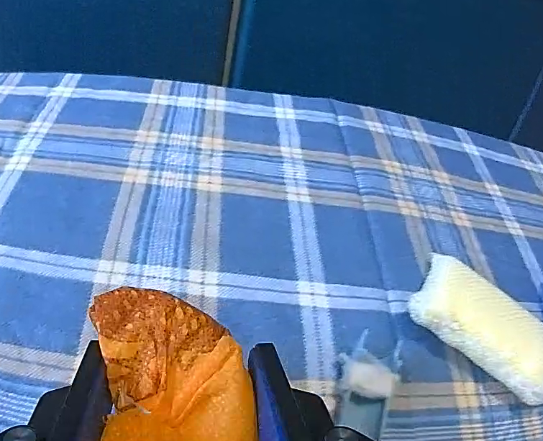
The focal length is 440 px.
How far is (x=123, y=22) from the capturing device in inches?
16.06

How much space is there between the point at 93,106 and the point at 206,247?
0.139 m

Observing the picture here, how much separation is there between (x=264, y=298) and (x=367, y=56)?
15.88 inches

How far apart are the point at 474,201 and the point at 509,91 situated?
41.1 centimetres

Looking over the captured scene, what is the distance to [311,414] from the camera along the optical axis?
0.291ft

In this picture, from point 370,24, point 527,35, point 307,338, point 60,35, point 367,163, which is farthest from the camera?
point 527,35

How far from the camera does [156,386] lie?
0.102 metres

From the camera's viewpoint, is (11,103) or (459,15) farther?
(459,15)

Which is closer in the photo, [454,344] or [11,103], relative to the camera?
[454,344]

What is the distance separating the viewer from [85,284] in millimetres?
168

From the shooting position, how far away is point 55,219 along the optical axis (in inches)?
7.45

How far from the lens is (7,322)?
146mm

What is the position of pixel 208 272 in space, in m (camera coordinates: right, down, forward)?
(-0.027, 0.022, 0.188)

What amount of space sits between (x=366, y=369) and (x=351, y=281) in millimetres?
56

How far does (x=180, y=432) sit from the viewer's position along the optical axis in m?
0.098

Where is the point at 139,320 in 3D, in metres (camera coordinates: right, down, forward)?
(-0.034, 0.026, 0.111)

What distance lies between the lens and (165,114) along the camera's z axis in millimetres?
272

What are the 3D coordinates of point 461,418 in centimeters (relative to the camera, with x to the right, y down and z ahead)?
(8.3, 8.0, 16.1)

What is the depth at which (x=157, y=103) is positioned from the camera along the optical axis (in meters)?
0.279

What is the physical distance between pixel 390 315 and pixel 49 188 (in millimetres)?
175

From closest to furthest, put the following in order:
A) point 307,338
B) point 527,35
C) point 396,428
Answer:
point 396,428, point 307,338, point 527,35

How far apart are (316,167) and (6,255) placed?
0.175 metres

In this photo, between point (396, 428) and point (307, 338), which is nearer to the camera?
point (396, 428)
